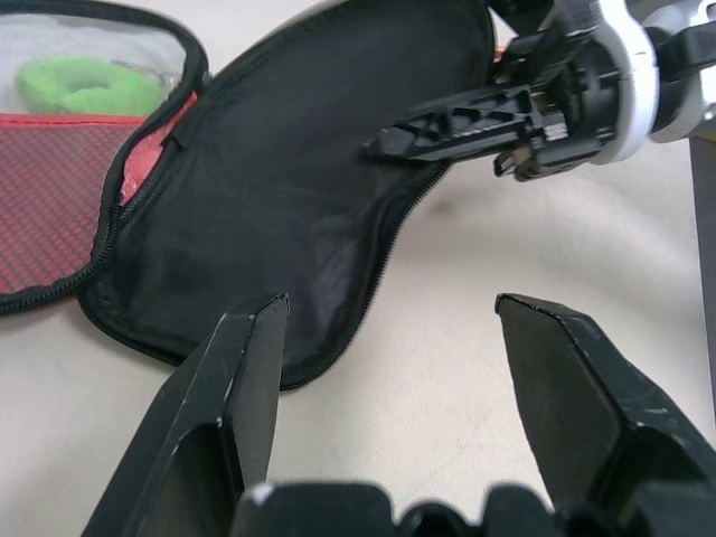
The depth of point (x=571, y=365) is 7.2 centimetres.
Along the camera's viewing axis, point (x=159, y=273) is 19.5 centimetres out.
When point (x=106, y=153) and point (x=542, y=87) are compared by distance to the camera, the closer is point (x=542, y=87).
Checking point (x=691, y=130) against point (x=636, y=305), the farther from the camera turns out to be point (x=636, y=305).
